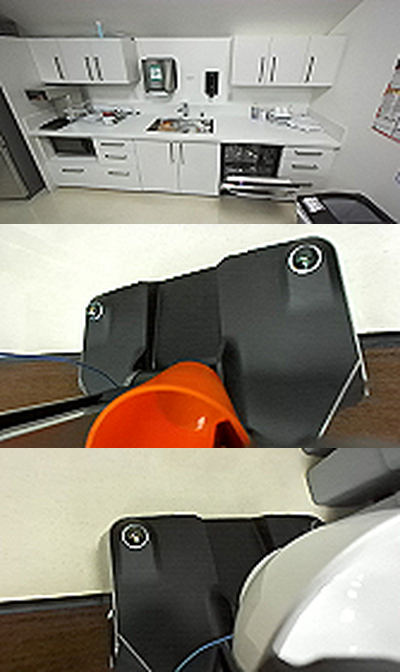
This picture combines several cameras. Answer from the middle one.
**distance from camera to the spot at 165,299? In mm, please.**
Depth: 581 mm.

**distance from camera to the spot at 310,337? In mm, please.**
Depth: 382 mm.

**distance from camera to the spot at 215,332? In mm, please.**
Depth: 480 mm.

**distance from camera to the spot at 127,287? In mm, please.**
Depth: 597 mm.

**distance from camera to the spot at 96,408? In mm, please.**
Depth: 254 mm.

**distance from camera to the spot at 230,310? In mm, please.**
Depth: 447 mm.

